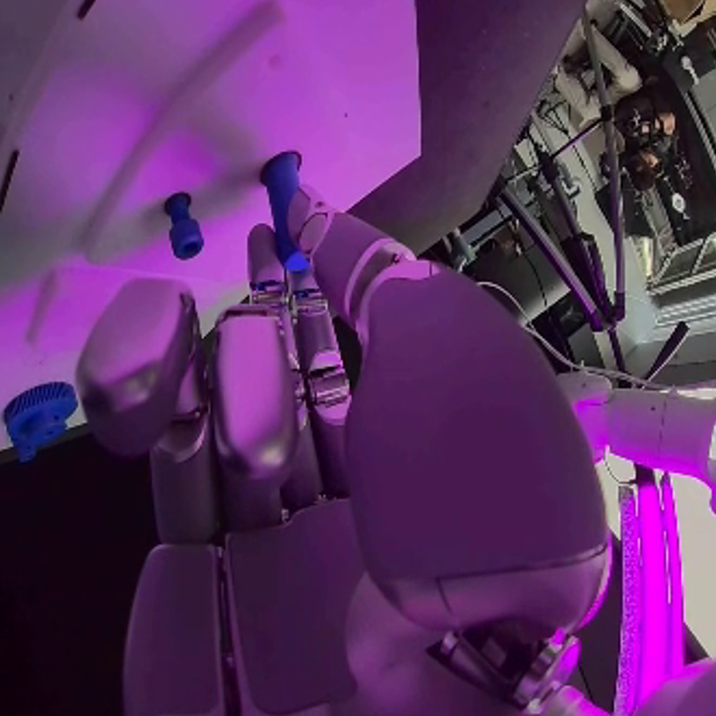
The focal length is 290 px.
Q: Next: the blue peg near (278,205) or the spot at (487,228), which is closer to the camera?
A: blue peg near (278,205)
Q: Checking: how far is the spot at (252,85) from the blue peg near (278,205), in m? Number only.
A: 0.044
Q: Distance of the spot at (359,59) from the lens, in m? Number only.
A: 0.098
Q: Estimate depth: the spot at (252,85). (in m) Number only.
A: 0.082
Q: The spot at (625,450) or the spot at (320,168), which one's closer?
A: spot at (320,168)
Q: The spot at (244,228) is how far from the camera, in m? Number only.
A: 0.156
